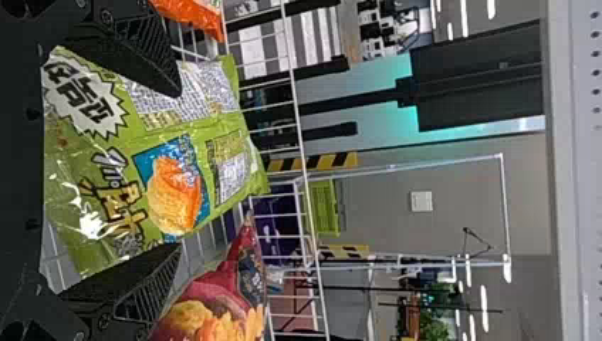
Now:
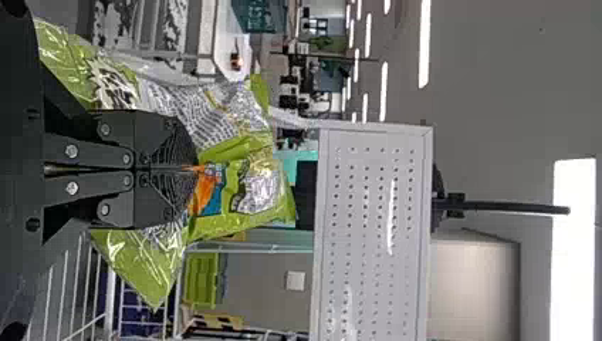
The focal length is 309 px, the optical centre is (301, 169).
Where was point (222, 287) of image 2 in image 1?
[343, 215]
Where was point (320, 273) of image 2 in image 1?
[567, 57]
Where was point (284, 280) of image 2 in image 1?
[408, 202]
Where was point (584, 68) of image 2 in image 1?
out of view
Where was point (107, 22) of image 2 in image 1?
out of view
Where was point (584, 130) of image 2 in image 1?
out of view
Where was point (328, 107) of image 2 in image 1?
[416, 27]
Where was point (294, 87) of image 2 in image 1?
[374, 12]
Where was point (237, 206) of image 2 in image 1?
moved
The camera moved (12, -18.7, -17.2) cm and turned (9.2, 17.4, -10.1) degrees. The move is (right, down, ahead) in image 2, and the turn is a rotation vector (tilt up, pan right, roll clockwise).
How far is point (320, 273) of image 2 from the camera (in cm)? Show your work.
Same point in image 1: (567, 57)
Lens distortion: small
Corrected for the turn = (567, 57) rotated by (-9.2, -17.4, 10.1) degrees = (437, 156)
Disparity in x = 437 - 320 = 117 px
Pixels from centre = 437 - 301 = 136 px
Depth = (focal length · move right - pixels from centre · move ahead) / disparity = (309 · 12 - 136 · (-17.2)) / 117 = (3708 - (-2339.2)) / 117 = 6047.2 / 117 = 51.7 cm
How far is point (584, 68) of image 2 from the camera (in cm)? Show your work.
Same point in image 1: out of view, so can't triangulate
Depth ≈ 172.2 cm
